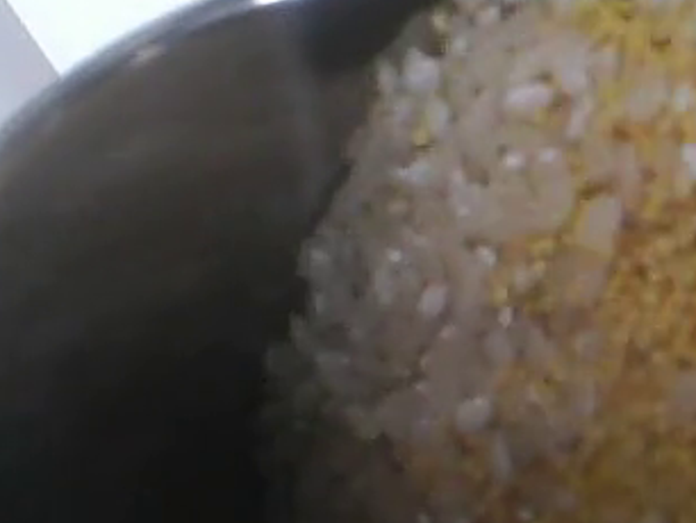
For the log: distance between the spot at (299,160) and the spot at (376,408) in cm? 2.9
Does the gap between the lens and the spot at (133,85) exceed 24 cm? no
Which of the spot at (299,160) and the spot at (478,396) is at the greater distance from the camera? spot at (299,160)
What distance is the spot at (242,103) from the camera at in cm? 10.7
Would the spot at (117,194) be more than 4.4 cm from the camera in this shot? yes
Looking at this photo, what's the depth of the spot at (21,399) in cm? 9.9
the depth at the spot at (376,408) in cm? 9.5
